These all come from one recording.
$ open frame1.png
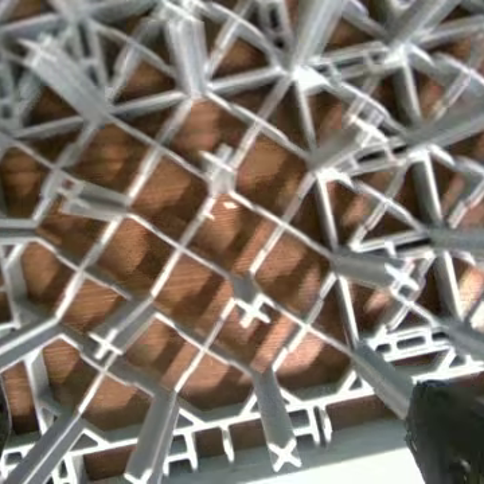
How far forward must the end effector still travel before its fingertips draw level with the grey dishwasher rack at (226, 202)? 6.3 in
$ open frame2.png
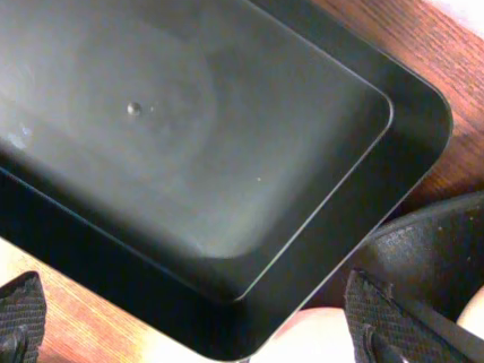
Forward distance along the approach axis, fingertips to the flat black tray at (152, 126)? 5.4 in
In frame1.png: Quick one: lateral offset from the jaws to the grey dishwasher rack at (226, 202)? right: 0.3 in
